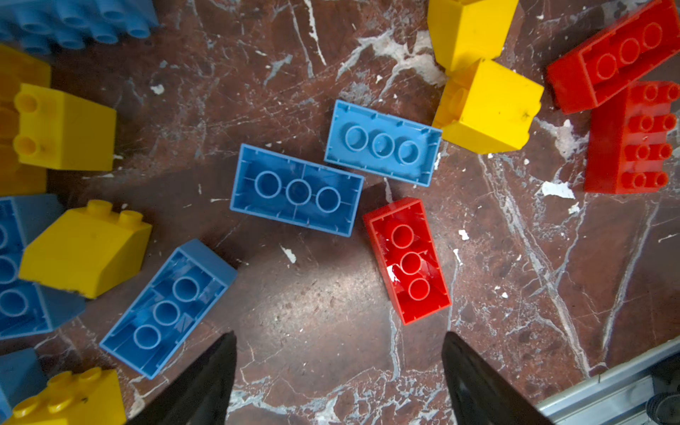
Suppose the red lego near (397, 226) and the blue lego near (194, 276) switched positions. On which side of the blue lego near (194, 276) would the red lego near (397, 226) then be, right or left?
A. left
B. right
A
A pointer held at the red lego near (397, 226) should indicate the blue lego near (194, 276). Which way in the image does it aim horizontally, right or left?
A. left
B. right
A
